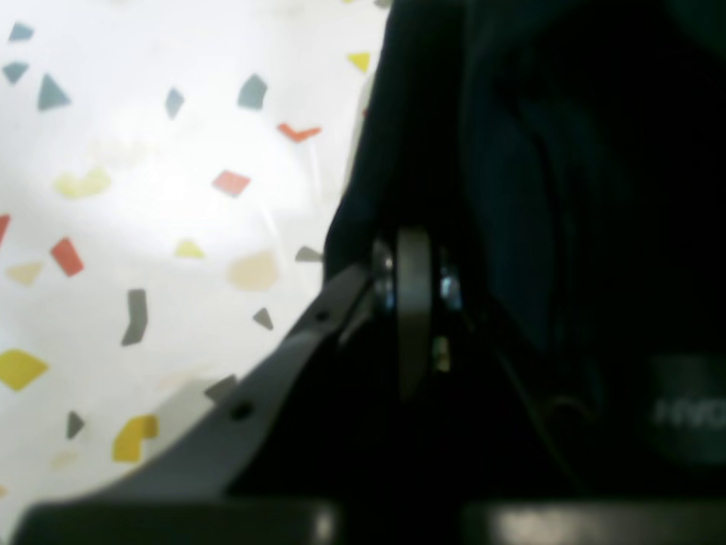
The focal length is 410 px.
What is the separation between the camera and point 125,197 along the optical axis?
0.12 m

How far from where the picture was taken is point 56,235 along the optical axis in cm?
11.5

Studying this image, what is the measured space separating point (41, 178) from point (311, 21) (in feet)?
0.27

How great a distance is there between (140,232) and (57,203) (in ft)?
0.07

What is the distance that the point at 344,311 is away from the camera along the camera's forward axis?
0.09 metres

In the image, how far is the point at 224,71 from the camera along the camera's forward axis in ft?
0.39

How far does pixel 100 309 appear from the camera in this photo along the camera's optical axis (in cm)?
11.3

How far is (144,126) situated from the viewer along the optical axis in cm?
11.8

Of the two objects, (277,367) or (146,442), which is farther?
(146,442)

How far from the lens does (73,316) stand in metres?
0.11

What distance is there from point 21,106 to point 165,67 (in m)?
0.04

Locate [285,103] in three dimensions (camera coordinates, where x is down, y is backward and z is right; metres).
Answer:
(-0.047, -0.118, -0.021)

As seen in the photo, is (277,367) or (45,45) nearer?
(277,367)

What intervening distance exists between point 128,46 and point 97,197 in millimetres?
41

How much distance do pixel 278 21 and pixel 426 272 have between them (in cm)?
8.4

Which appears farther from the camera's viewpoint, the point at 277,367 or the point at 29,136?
the point at 29,136

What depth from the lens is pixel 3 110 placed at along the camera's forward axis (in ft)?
0.38

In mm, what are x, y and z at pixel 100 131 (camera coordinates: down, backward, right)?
(-37, -117, -69)

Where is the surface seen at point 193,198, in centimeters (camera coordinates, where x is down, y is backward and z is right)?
(-2.0, -11.7, -4.5)

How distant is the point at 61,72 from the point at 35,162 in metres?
0.02

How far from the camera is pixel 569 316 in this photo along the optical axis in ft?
0.41
